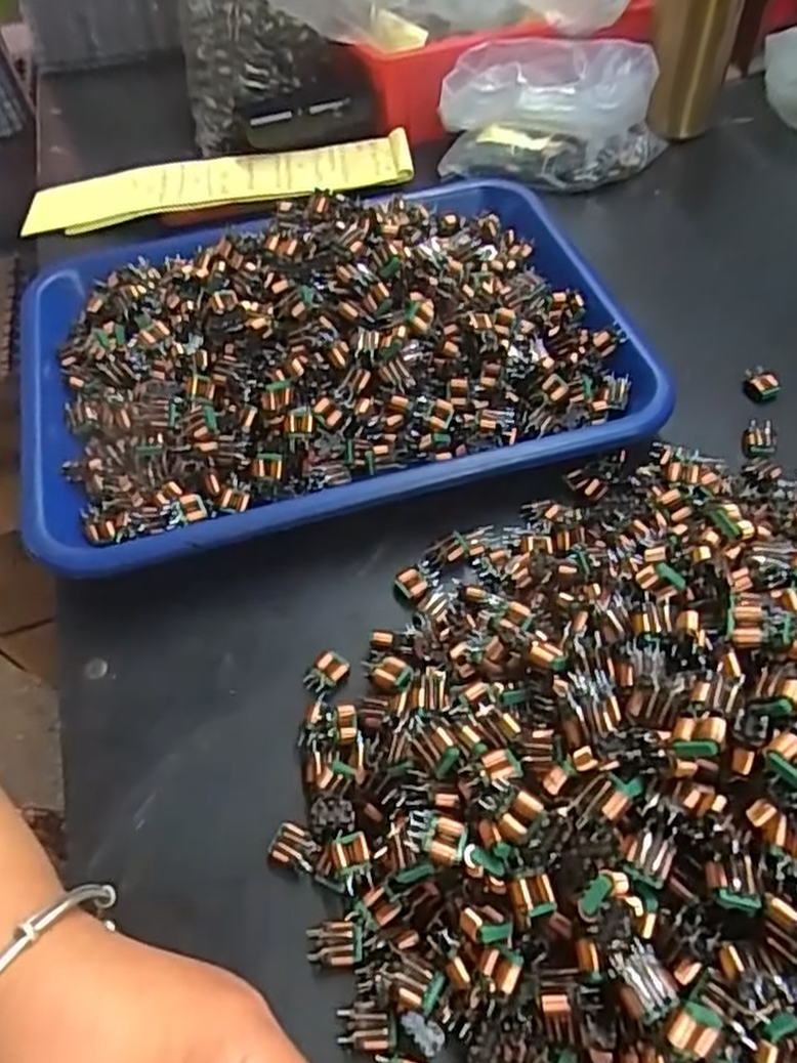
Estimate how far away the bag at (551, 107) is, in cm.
57.4
